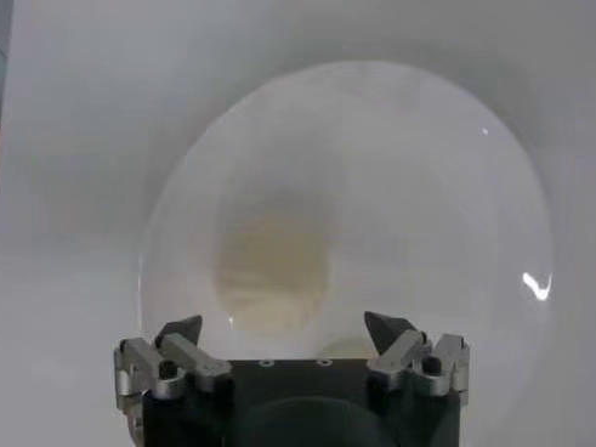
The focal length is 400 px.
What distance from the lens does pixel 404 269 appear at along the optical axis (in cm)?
31.3

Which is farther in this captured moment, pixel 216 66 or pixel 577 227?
pixel 577 227

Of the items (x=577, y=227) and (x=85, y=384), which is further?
(x=577, y=227)

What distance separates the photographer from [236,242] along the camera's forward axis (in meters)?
0.274

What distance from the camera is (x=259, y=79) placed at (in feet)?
0.896

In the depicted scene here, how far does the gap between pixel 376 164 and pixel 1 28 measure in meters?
0.693

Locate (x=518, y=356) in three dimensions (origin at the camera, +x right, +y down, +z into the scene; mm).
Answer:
(185, 112, 346)

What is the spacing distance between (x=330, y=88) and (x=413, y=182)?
0.308 feet

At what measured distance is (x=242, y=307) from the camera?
28.1cm

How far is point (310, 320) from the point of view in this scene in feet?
0.976

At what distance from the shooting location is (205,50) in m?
0.262

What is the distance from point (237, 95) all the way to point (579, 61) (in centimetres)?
27.8

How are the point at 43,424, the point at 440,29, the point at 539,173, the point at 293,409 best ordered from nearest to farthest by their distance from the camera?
the point at 293,409, the point at 43,424, the point at 440,29, the point at 539,173

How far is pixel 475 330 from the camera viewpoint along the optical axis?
1.099 ft

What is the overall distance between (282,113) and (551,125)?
0.226 metres

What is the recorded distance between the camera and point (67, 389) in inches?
10.18

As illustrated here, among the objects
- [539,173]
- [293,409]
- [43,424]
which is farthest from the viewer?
[539,173]

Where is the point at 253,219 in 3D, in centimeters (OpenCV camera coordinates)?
(-3.2, -0.3, 27.6)

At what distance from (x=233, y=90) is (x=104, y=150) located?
0.094 metres

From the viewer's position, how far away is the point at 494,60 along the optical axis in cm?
31.8

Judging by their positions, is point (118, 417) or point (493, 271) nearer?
point (118, 417)

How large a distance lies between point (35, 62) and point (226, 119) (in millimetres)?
122

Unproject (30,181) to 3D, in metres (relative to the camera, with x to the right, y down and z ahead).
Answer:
(-0.170, -0.027, 0.241)
